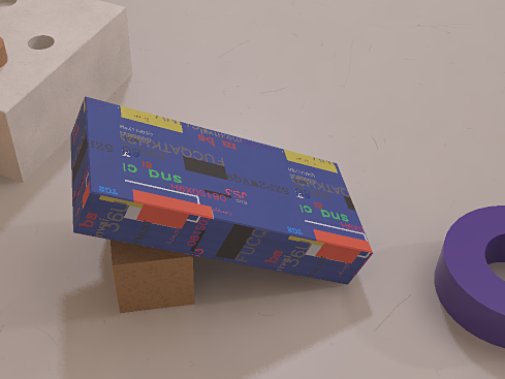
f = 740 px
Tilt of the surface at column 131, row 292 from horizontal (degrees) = 90
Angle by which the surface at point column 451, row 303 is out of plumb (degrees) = 0
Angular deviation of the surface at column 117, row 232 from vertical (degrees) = 0
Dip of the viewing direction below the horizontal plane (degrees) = 42
